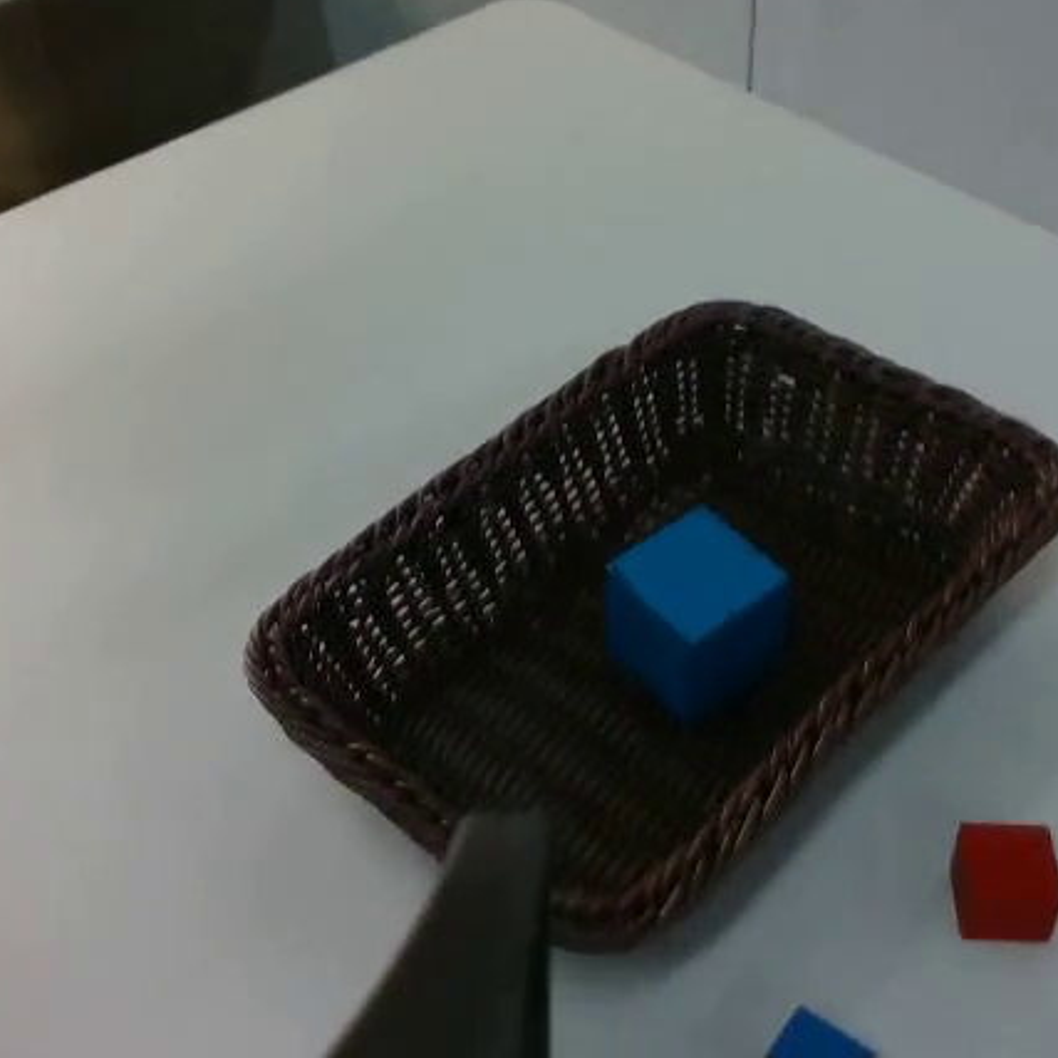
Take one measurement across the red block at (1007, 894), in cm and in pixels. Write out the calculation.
Actual size ≈ 3.8 cm
Edge pixels: (1007, 826), (1007, 940)
Size in the image = 940 - 826 = 114 px
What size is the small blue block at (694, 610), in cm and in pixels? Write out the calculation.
Actual size ≈ 6.9 cm
Edge pixels: (632, 548), (758, 674)
Size in the image = √((758 - 632)² + (674 - 548)²) = 178 px
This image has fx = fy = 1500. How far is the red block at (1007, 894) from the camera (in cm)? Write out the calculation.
Depth = focal length × actual size / size in the image = 1500 × 3.8 / 114 = 50.0 cm
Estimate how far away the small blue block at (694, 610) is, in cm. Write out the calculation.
Depth = focal length × actual size / size in the image = 1500 × 6.9 / 178 = 58.1 cm
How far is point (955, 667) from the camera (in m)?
0.60
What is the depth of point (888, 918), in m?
0.52
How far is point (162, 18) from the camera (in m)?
1.52
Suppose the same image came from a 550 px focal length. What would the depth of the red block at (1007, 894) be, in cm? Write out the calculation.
Depth = focal length × actual size / size in the image = 550 × 3.8 / 114 = 18.3 cm
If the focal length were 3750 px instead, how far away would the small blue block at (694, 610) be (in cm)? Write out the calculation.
Depth = focal length × actual size / size in the image = 3750 × 6.9 / 178 = 145.4 cm
